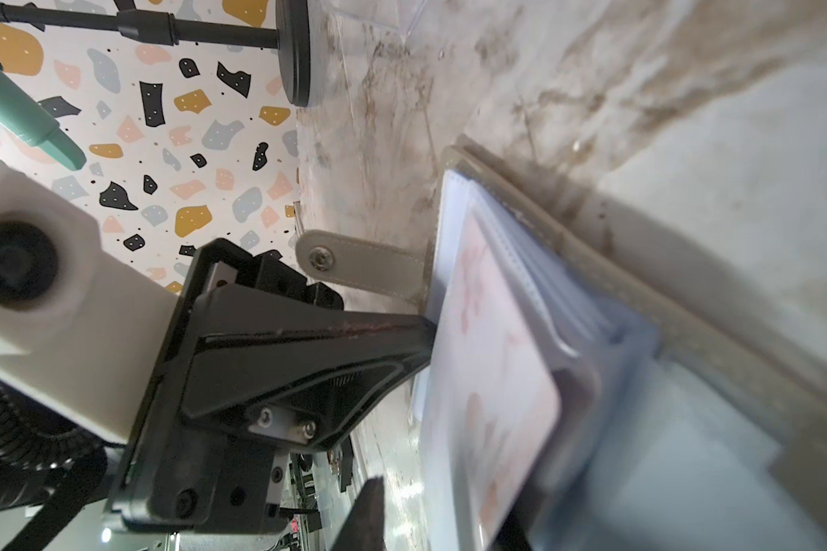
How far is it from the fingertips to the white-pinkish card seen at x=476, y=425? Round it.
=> 0.02 metres
